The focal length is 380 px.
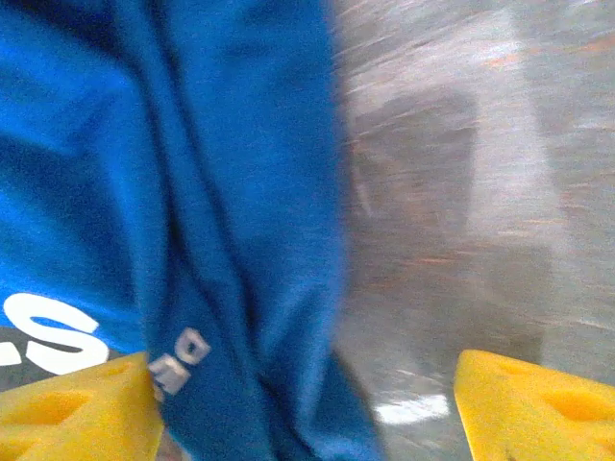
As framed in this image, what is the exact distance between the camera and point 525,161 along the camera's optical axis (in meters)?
0.086

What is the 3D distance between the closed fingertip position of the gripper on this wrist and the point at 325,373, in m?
0.012

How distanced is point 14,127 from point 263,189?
0.049 m

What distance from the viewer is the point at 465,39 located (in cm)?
8.4

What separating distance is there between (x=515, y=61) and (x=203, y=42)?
0.068 metres

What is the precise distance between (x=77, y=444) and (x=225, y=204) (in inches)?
2.01

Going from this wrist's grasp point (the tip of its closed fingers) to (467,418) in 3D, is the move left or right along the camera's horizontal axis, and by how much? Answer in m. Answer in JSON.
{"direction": "right", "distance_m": 0.036}

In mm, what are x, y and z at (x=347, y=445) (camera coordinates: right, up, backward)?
(10, -59, -100)

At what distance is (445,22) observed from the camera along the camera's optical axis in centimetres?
8.4

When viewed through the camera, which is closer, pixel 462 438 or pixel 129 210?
pixel 129 210

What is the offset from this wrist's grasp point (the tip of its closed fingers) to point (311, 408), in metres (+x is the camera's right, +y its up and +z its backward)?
(0.000, -0.011, -0.002)

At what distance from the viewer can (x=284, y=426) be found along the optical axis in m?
0.094

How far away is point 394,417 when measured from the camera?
108mm

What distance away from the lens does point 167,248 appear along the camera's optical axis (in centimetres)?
8.2

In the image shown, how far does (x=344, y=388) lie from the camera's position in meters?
0.106

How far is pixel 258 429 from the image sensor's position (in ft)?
0.287

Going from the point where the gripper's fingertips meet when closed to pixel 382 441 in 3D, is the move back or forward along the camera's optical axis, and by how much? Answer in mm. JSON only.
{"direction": "forward", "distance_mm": 18}

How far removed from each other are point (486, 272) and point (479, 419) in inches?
1.33

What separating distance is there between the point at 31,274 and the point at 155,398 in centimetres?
4.1

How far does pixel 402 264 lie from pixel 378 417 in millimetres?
48

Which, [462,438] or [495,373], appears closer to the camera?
[495,373]

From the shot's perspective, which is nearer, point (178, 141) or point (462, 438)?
point (178, 141)

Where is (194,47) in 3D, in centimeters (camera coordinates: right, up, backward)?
(-2.4, 3.7, -7.8)

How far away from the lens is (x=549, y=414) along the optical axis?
62 millimetres

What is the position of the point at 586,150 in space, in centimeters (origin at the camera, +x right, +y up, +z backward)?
(6.1, 1.7, -8.3)
